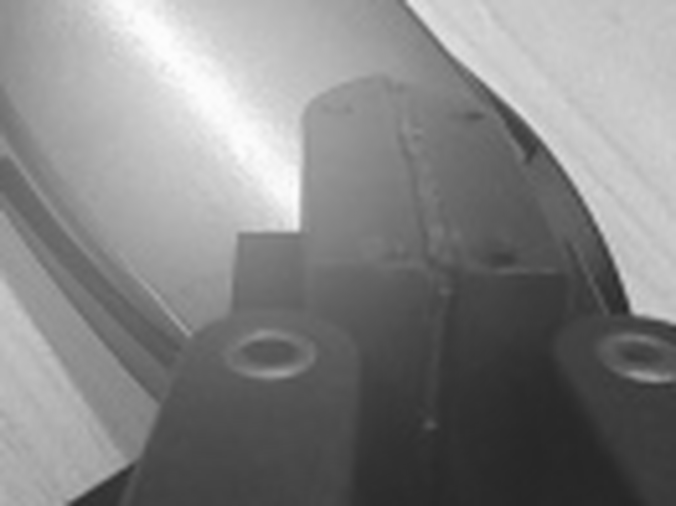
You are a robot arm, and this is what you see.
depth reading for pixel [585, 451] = 69 mm
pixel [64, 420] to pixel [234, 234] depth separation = 22 mm
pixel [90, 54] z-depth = 115 mm
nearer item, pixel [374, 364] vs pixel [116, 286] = pixel [374, 364]
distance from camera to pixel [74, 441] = 118 mm
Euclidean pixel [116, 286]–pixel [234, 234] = 12 mm
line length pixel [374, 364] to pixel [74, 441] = 50 mm
